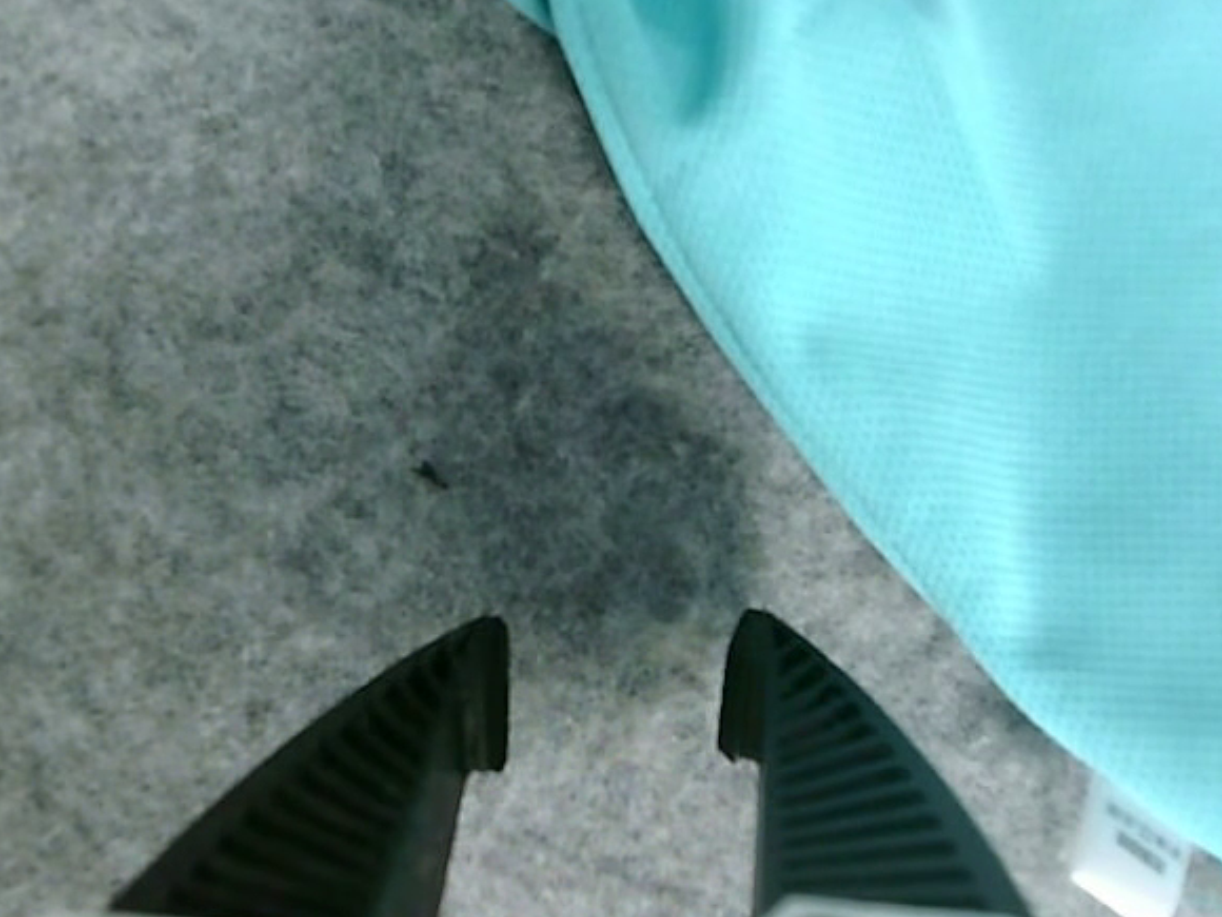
will need to grip the small white tag, how wide is it
I need it in millimeters. Use a full sentence. Answer: The real width of the small white tag is roughly 19 mm.
distance the small white tag @ (x=1134, y=856) and the teal hem @ (x=763, y=391)
I need it in millimeters. Use a full sentence. Answer: The actual distance between the small white tag and the teal hem is close to 87 mm.
What depth would a depth sensor at the camera report for the small white tag, in millimeters? Use a full sentence. Answer: The depth at the small white tag is 139 mm.
